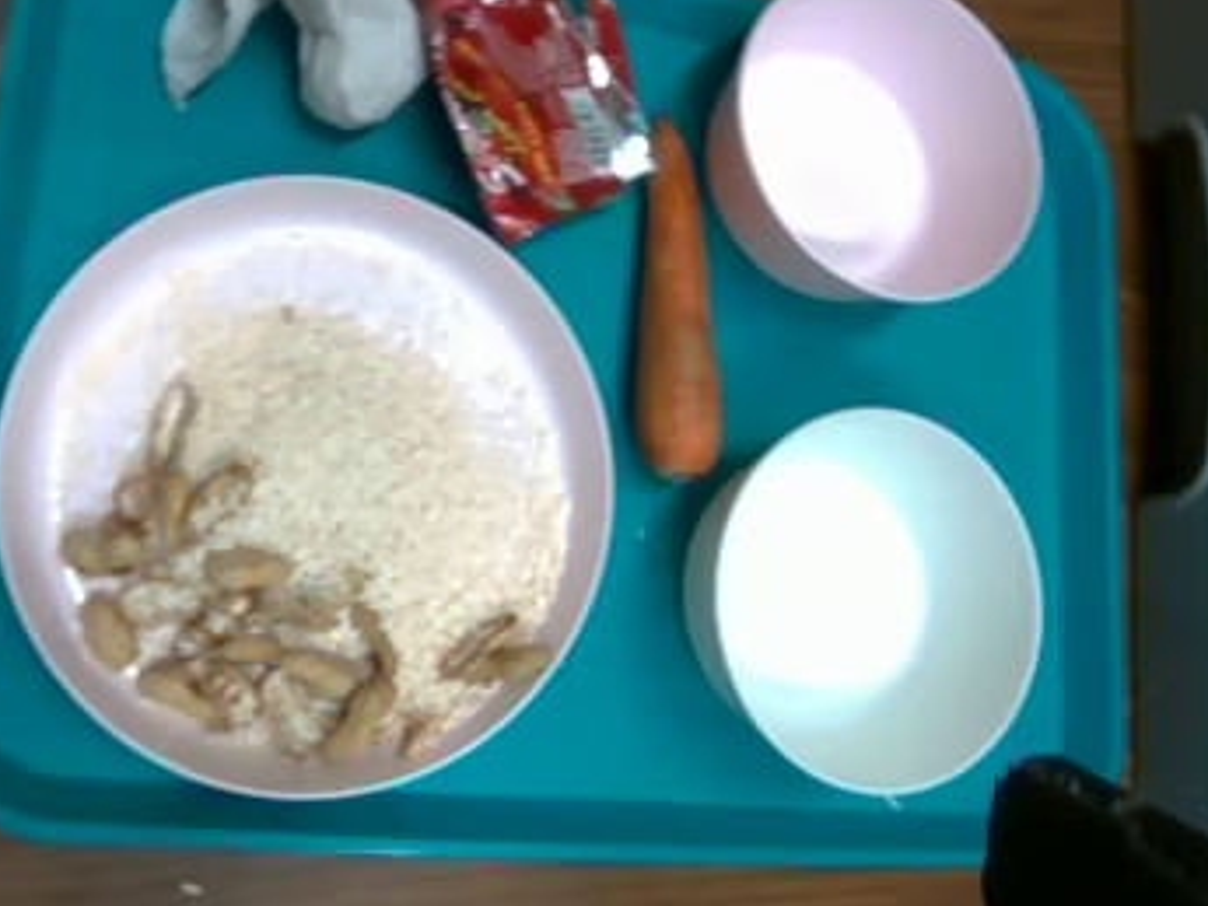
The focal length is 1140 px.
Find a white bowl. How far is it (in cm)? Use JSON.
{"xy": [863, 568], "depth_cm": 39.8}
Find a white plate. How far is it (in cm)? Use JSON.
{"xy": [281, 208], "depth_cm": 35.3}
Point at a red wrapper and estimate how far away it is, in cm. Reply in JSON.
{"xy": [530, 57], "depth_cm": 38.8}
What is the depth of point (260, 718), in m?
0.335
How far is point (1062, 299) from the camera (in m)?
0.448
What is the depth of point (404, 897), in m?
0.349
